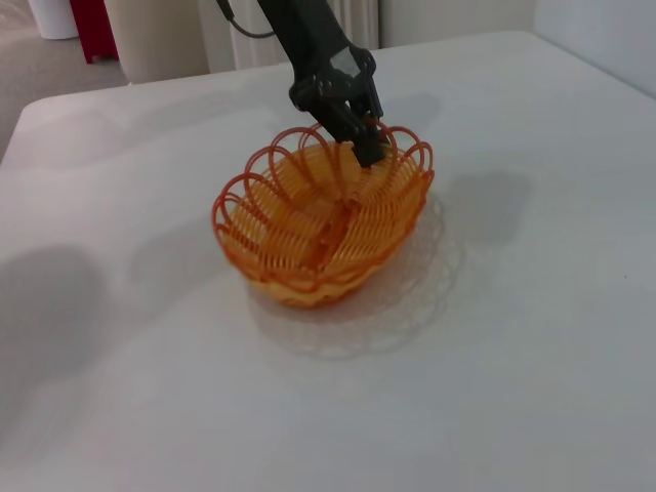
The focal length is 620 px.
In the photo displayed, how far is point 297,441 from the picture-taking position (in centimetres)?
30.7

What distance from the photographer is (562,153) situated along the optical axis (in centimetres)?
53.1

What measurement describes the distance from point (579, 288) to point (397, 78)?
1.297 feet

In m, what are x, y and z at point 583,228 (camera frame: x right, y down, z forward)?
(0.175, -0.014, 0.439)

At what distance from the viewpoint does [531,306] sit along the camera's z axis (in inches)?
14.73

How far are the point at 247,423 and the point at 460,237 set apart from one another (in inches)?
8.10

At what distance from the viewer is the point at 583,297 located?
378 millimetres

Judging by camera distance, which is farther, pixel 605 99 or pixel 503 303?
pixel 605 99

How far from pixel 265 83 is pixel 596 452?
0.559 meters

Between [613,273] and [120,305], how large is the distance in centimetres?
31.5

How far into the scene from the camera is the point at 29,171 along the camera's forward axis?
572 millimetres

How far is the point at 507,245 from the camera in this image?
0.428 metres

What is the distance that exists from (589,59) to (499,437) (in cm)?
55.4

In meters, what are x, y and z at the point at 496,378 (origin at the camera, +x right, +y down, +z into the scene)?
(0.086, 0.070, 0.330)

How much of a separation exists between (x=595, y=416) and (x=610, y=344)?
5.5 centimetres

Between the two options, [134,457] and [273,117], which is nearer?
[134,457]

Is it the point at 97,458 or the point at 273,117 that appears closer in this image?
the point at 97,458

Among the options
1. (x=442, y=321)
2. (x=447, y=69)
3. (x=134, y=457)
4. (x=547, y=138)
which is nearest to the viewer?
(x=134, y=457)

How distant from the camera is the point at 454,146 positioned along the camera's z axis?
557 millimetres

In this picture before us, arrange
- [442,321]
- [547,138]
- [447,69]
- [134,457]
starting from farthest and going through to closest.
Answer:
1. [447,69]
2. [547,138]
3. [442,321]
4. [134,457]

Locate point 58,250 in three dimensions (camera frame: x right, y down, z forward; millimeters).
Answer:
(-203, 2, 461)

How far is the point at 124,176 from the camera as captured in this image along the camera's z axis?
552 millimetres

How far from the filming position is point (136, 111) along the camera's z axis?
2.224 ft
